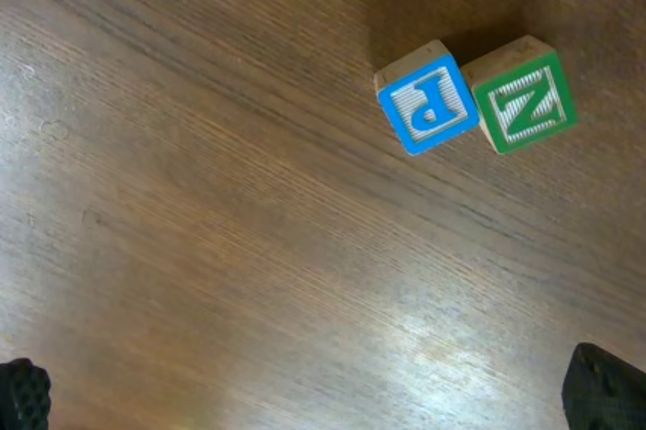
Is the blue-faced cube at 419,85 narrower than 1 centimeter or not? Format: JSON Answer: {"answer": false}
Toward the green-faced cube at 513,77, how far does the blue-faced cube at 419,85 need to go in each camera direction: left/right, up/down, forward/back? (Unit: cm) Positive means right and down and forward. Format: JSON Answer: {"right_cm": 3.2, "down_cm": -0.1, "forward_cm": -0.6}
